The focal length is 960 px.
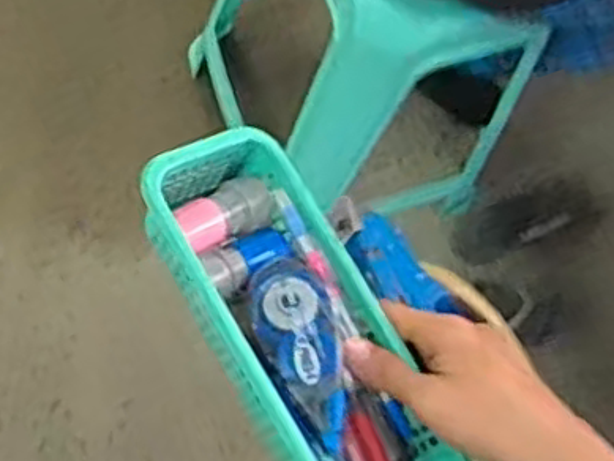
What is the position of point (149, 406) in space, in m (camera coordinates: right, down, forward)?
(-0.267, 0.298, 1.604)

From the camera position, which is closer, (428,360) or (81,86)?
(428,360)

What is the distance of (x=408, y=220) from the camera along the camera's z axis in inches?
72.96

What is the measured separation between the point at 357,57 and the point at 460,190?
0.683 metres

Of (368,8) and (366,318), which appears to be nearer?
(366,318)

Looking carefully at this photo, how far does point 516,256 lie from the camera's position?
1.870 metres

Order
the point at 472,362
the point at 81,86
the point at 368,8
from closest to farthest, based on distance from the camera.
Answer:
1. the point at 472,362
2. the point at 368,8
3. the point at 81,86

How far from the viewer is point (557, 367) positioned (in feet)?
6.202

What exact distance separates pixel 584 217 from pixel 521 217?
11.7cm

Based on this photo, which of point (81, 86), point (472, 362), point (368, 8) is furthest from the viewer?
point (81, 86)

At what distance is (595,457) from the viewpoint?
48.5 centimetres

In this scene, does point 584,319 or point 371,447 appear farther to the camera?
point 584,319

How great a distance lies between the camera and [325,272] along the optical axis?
0.529 metres

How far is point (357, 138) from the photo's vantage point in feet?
4.107

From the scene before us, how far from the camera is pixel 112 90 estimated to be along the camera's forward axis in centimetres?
178.3

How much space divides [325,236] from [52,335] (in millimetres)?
1133

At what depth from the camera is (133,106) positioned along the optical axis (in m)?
1.789

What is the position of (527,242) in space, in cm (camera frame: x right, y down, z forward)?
(41.0, 2.3, 186.6)

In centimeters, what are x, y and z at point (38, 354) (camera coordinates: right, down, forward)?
(-43.9, 20.3, 153.7)

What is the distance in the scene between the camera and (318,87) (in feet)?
4.039

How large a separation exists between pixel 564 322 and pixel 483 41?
34.04 inches

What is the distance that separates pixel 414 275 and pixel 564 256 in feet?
4.463

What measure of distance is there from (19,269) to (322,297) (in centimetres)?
116.4
